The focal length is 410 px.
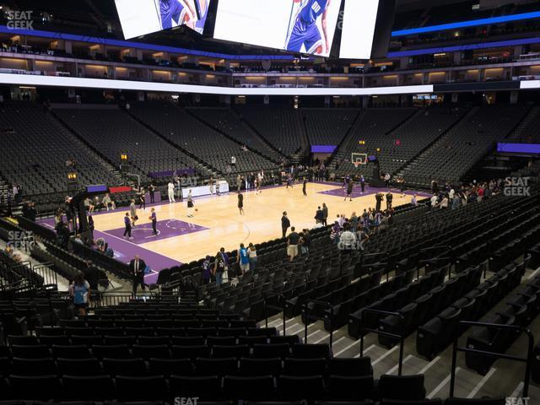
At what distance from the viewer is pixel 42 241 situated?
55.6ft

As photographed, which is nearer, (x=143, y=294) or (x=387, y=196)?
(x=143, y=294)

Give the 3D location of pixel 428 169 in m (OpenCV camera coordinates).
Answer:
(14.10, -2.97, 36.66)

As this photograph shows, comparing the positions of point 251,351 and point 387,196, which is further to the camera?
point 387,196

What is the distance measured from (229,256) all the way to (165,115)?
3068 cm

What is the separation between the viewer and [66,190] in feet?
88.4

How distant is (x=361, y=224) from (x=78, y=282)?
13.2 meters

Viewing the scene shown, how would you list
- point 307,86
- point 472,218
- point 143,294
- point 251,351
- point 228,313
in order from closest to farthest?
point 251,351 < point 228,313 < point 143,294 < point 472,218 < point 307,86

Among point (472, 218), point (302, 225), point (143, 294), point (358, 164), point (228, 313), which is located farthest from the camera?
point (358, 164)

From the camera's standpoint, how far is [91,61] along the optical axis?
37.7 metres

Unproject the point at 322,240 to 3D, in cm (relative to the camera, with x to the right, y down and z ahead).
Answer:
(230, 164, 1795)

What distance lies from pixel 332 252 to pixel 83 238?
10.1 metres

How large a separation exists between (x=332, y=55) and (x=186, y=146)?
15439 mm

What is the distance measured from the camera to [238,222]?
23328 mm

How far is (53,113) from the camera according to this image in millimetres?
35062

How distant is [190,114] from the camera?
45.0 m

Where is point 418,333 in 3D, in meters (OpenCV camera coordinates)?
(2.26, 2.00, 6.29)

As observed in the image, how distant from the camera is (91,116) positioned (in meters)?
36.8

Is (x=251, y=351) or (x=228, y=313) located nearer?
(x=251, y=351)

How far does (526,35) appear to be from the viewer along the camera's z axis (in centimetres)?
3950

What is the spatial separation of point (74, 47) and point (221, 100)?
17099 millimetres

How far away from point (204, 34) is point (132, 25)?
517 centimetres

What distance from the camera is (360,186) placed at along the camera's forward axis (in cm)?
3559
